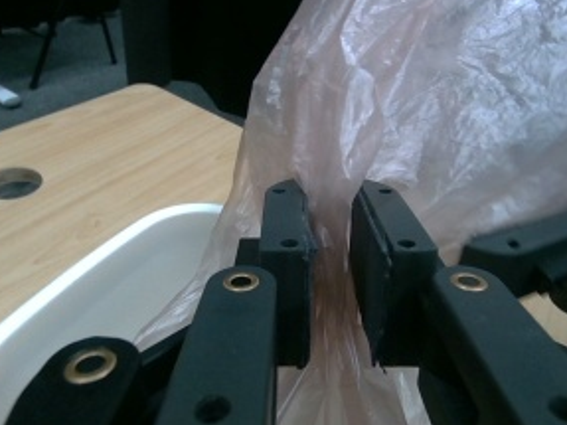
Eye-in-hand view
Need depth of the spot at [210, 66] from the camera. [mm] ~1482 mm
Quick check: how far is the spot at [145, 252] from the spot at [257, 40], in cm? ~127.2 cm
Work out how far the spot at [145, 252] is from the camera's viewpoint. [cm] ~17.7 cm
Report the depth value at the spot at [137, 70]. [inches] ~58.3 in
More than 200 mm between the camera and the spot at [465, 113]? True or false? false
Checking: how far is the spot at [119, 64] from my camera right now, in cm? ~203.9 cm
